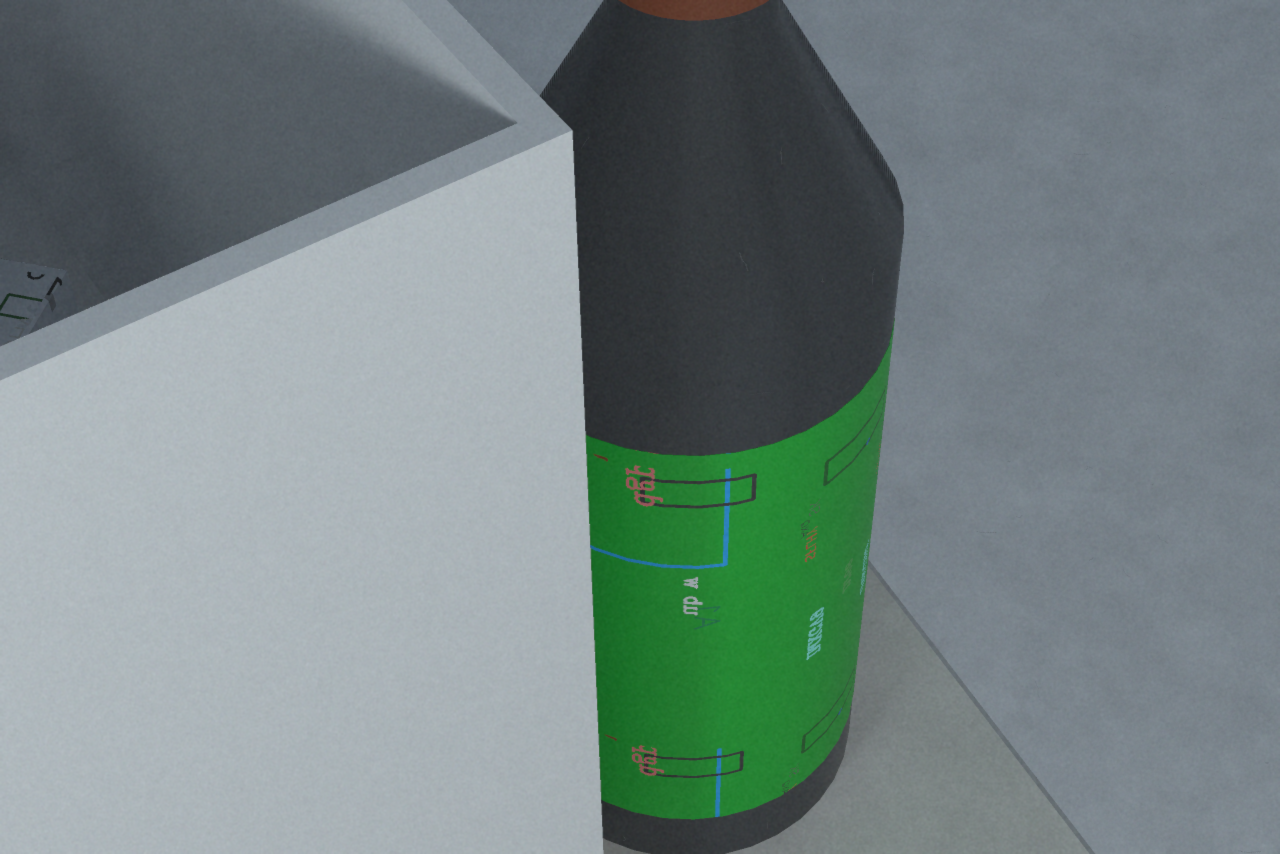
[request] Give me the depth of the surface at column 473, row 11.
A. 1.887 metres
B. 0.429 metres
C. 0.900 metres
[reply] A.
[request] What depth does the camera see the surface at column 706, row 540 at?
A. 0.805 metres
B. 0.373 metres
[reply] B.
[request] What's the distance to the surface at column 896, row 413 from the camera position?
A. 7.568 metres
B. 3.460 metres
C. 16.554 metres
D. 1.582 metres
[reply] D.
[request] Say the depth of the surface at column 979, row 284.
A. 1.079 metres
B. 1.666 metres
[reply] B.
[request] Tell me if the surface at column 559, row 454 is nearer to the camera than 0.2 metres.
A. Yes
B. No
[reply] B.
[request] Is the surface at column 760, row 103 more in the foreground than the surface at column 596, row 847?
A. Yes
B. No
[reply] A.
[request] Give an estimate of the distance between the surface at column 559, row 454 and the surface at column 473, row 11.
A. 1.623 metres
B. 1.025 metres
C. 0.647 metres
D. 2.571 metres
[reply] A.
